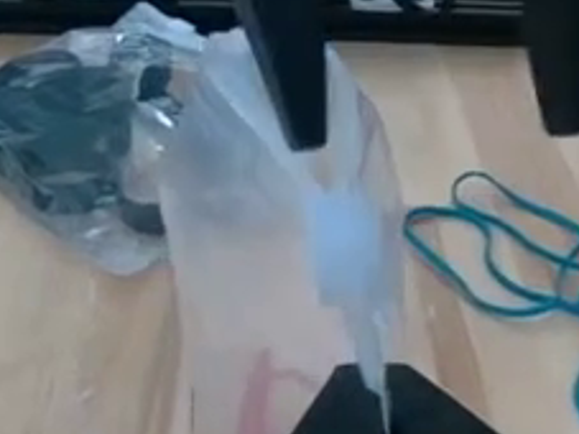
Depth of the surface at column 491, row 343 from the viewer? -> 31 centimeters.
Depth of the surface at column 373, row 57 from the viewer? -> 49 centimeters.
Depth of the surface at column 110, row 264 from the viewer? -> 33 centimeters.
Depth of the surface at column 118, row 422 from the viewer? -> 27 centimeters.
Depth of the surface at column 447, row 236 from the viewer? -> 36 centimeters.
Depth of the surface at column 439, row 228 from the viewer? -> 36 centimeters.
